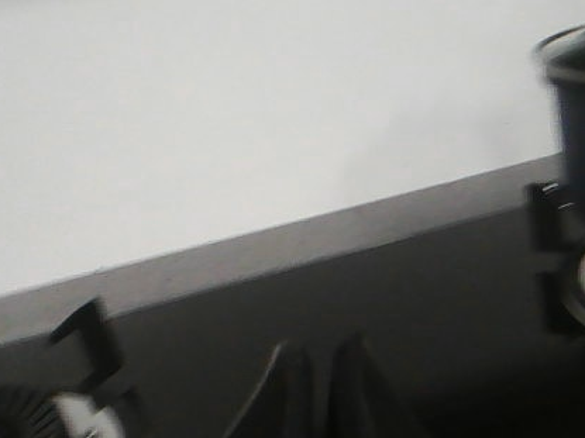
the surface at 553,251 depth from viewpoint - 19.0 inches
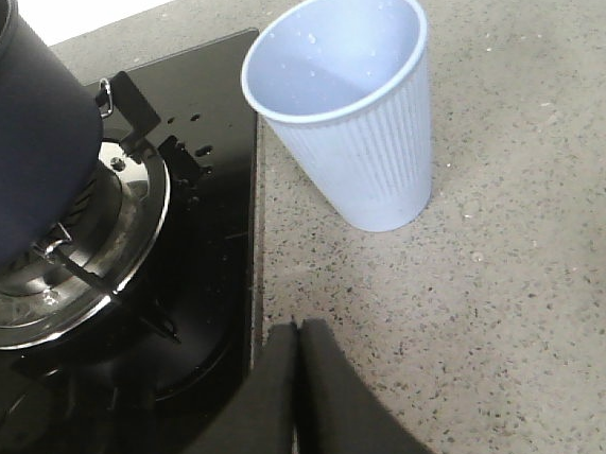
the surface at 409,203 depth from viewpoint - 10.7 inches
